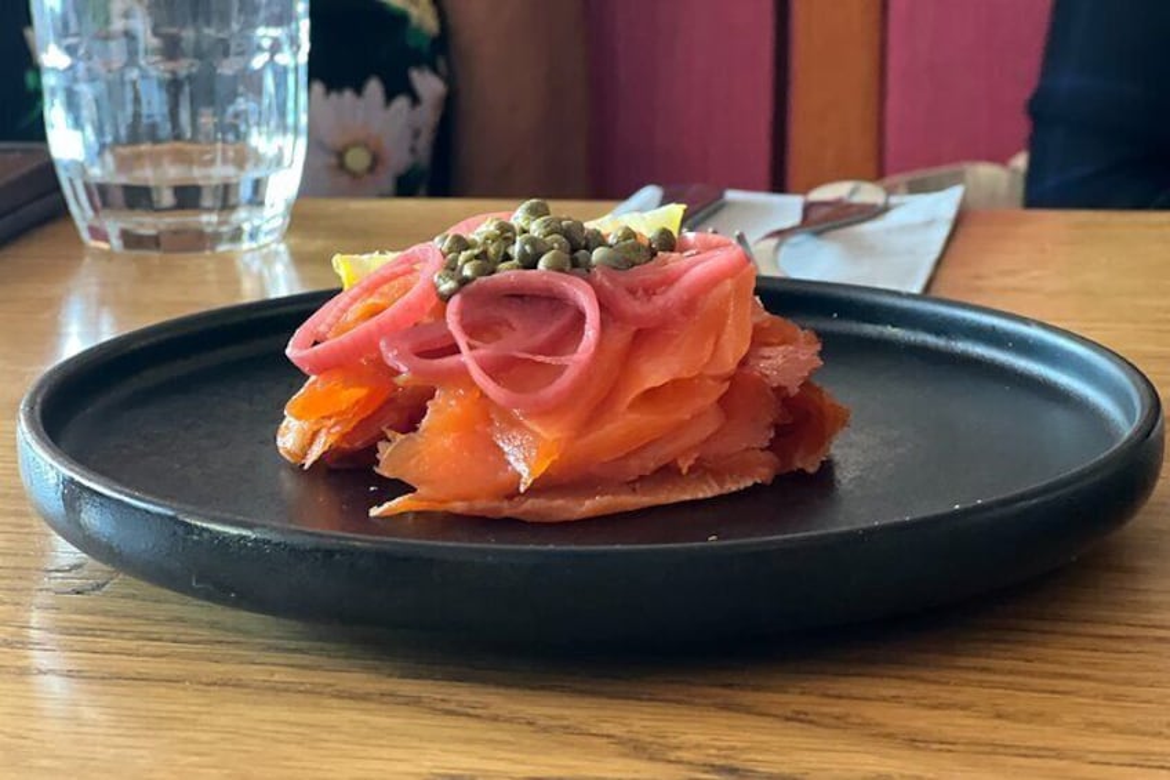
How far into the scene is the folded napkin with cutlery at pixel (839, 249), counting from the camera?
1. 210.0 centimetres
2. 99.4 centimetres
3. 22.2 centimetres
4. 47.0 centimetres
2.
